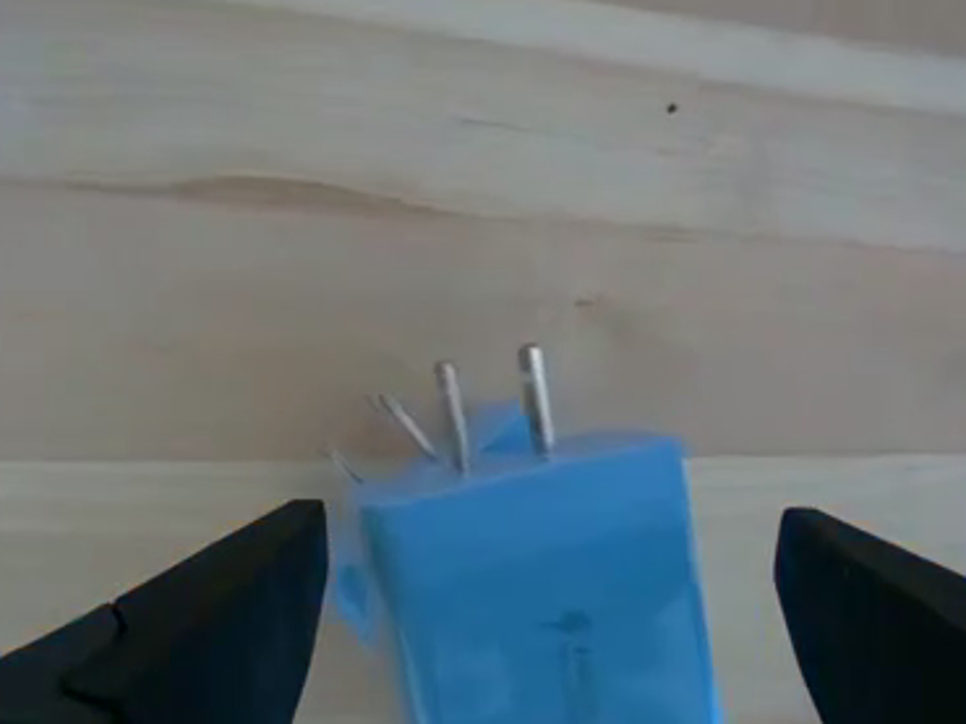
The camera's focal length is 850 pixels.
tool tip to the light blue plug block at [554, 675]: 0.7 in
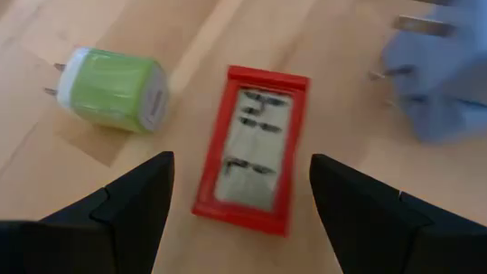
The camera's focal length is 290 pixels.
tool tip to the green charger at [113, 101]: 2.2 in
